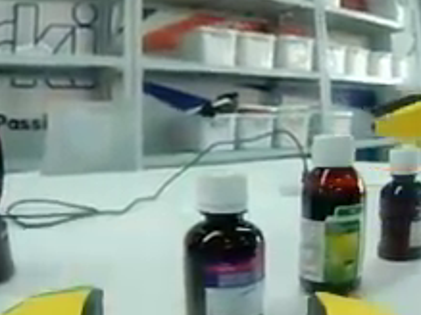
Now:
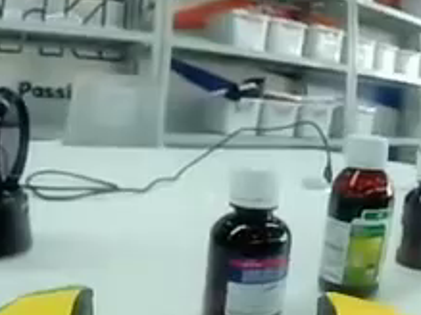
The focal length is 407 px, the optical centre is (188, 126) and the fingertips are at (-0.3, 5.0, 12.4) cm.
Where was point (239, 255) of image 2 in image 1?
[215, 261]
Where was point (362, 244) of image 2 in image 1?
[338, 241]
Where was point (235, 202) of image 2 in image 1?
[205, 209]
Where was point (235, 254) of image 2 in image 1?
[211, 261]
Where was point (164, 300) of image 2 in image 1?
[148, 313]
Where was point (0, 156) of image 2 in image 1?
out of view
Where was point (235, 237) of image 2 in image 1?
[207, 243]
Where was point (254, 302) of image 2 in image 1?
[233, 306]
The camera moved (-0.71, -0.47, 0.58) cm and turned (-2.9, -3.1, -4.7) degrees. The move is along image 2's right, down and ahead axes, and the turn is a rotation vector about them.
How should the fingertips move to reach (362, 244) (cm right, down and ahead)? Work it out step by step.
In image 1: (338, 241)
Lens distortion: too large to triangulate
Depth ≈ 24.4 cm
Right of the camera ≈ 11.5 cm
Down from the camera ≈ 7.9 cm
From the fingertips = (right, down, depth) - fingertips = (11.5, 7.9, 24.4) - (-0.3, 5.0, 12.4) = (11.8, 2.9, 12.0) cm
Between the fingers? no
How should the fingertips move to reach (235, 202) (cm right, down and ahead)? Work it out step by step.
In image 1: (205, 209)
Lens distortion: small
Without the rotation = (205, 209) rotated by (2.9, 3.1, 4.7) degrees = (221, 190)
Disparity in x = 221 - 235 = -14 px
Pixels from centre = 221 - 188 = 33 px
Depth = (focal length × move right - pixels from centre × move ahead) / disparity = (407 × (-0.71) - 33 × 0.58) / (-14) = (-288.97 - 19.14) / (-14) = -308.11 / (-14) = 22.0 cm
Right of the camera = (x - centre x) × depth / focal length = (235 - 188) × 22.0 / 407 = 2.5 cm
Down from the camera = (y - centre y) × depth / focal length = (202 - 126) × 22.0 / 407 = 4.1 cm
From the fingertips = (right, down, depth) - fingertips = (2.5, 4.1, 22.0) - (-0.3, 5.0, 12.4) = (2.8, -0.9, 9.6) cm
Between the fingers? no
